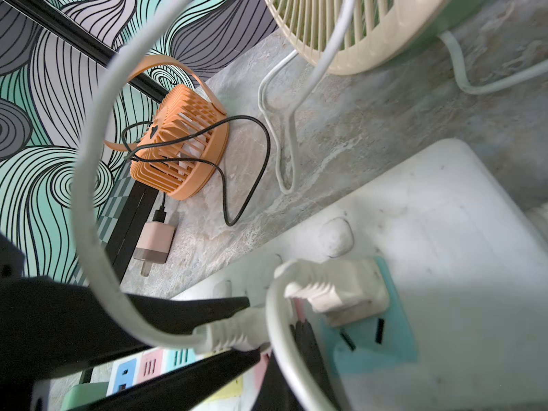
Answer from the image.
<question>What's the z-distance of point x=238, y=244 from the camera, in inches?</question>
<answer>8.5 in</answer>
<question>What's the z-distance of point x=423, y=235 from the camera, in inches?</question>
<answer>3.4 in</answer>
<question>What's the z-distance of point x=318, y=259 from the camera, in inches?</question>
<answer>4.7 in</answer>
<question>What's the z-distance of point x=457, y=79 from the camera, in inches?</question>
<answer>4.8 in</answer>
<question>What's the z-distance of point x=434, y=124 from the camera, in inches?</question>
<answer>4.9 in</answer>
